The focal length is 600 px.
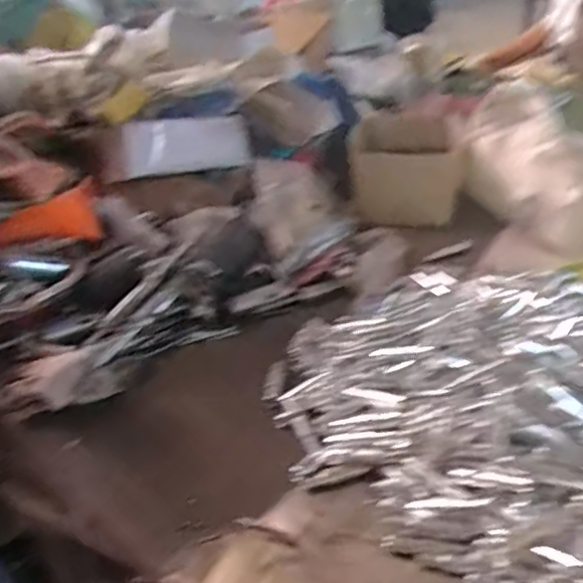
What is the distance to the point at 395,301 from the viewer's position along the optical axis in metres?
0.603

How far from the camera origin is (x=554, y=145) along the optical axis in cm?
65.3

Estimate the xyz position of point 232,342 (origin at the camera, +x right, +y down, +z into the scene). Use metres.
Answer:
(-0.061, 0.053, 0.615)

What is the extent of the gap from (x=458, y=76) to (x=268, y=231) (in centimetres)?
98.0

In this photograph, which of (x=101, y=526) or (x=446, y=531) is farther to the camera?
(x=101, y=526)

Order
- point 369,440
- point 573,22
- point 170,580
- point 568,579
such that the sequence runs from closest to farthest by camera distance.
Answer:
point 568,579
point 170,580
point 369,440
point 573,22

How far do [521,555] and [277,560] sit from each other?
0.153 meters

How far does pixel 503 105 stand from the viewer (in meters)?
0.695

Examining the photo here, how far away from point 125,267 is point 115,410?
19.5cm

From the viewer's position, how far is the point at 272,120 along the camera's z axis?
0.788 m

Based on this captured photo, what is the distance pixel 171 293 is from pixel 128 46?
1.517ft

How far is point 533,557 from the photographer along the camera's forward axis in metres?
0.362

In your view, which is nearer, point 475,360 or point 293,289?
point 475,360

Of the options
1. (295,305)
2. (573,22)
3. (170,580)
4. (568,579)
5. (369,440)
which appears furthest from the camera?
(573,22)

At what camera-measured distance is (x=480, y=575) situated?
36.9 cm

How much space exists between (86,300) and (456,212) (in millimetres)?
489

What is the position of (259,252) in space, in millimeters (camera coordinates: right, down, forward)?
(-38, -46, 699)

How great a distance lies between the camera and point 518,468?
38.8 centimetres

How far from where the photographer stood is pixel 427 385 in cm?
45.7

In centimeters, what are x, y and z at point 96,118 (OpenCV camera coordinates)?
(-23.6, -20.9, 72.3)

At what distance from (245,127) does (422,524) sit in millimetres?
553

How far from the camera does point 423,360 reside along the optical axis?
1.581 ft
